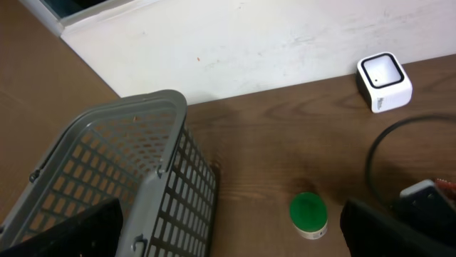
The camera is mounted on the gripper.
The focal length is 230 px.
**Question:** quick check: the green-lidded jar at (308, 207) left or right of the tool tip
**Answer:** Right.

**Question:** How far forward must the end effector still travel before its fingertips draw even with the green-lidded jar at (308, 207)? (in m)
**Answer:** ~0.241 meters.

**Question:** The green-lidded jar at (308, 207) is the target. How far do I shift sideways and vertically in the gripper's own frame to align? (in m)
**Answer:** Right: 0.142 meters and down: 0.238 meters.

